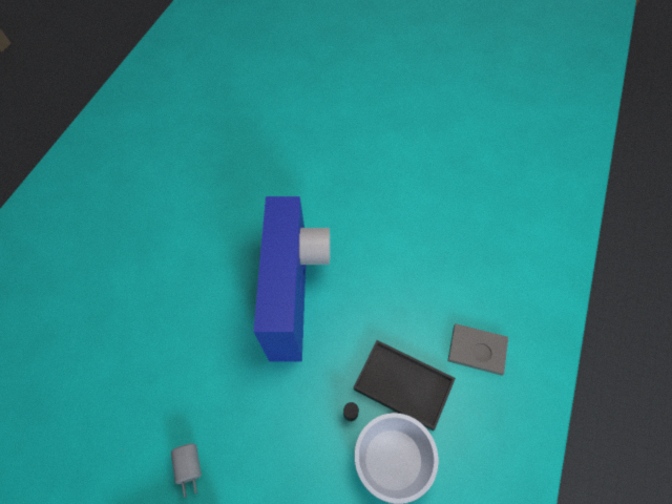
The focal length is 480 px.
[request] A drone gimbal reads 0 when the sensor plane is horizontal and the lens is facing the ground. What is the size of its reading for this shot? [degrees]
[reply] 28
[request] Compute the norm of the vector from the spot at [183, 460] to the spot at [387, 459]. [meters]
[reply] 0.24
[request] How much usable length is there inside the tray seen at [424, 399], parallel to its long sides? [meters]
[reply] 0.10
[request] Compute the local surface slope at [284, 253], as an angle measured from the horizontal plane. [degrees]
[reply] 0
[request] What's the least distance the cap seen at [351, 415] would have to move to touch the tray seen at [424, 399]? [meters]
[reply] 0.02
